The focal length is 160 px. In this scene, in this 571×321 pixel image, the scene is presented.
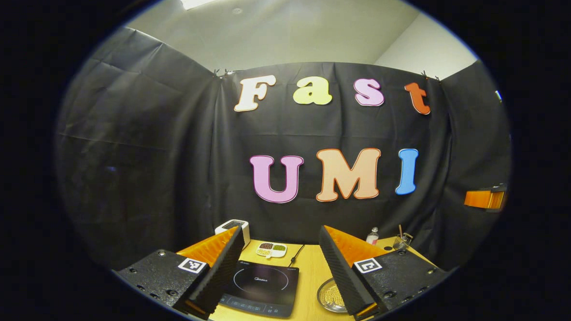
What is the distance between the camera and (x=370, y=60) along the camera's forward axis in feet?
2.70

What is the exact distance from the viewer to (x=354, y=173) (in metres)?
0.73

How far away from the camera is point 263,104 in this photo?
849 millimetres

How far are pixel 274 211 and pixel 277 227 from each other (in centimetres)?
11.1

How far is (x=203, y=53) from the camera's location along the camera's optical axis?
79.0 centimetres

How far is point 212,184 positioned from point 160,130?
492 millimetres

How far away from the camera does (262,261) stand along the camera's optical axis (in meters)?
0.56

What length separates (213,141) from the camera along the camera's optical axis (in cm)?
91.2

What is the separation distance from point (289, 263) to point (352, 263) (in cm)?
67.0

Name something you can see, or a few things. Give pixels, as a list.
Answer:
- induction cooktop (260,288)

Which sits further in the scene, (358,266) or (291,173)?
(291,173)

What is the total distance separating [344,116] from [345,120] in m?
0.03

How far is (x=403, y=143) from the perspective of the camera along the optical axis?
26.83 inches

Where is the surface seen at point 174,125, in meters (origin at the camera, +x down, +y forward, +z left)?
(-0.210, 0.643, 0.589)

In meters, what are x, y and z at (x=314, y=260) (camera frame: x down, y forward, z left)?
(0.544, 0.584, -0.142)

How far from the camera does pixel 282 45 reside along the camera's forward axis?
79.3 centimetres

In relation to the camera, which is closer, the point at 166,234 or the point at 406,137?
the point at 166,234

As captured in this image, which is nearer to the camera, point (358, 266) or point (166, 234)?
point (358, 266)
